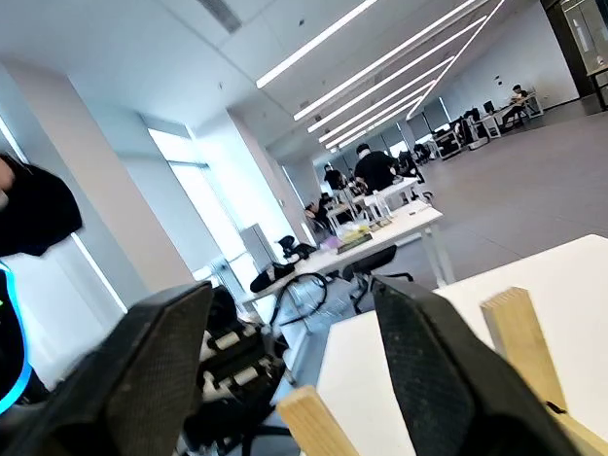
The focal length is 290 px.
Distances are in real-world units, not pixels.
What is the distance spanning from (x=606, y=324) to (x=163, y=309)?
618 mm

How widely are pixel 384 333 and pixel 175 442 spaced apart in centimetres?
6.4

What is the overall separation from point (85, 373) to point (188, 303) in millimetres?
28

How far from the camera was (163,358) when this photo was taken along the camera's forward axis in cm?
6.6

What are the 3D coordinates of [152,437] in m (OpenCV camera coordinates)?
(-0.033, 0.046, 0.060)

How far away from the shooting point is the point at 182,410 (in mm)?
73

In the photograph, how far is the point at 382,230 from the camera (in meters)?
1.678

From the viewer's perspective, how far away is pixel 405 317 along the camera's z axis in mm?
73

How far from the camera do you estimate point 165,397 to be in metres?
0.065

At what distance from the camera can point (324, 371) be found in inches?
27.11

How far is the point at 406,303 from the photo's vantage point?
2.83 inches

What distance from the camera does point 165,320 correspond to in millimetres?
67

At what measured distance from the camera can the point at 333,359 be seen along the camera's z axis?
28.28 inches

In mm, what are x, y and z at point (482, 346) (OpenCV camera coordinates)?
(36, 24, 59)

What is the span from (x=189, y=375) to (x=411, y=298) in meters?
0.063

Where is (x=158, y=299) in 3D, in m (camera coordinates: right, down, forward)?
(-0.038, 0.019, 0.075)

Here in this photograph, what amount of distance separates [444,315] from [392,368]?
0.089 ft

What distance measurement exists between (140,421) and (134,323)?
2.0 cm
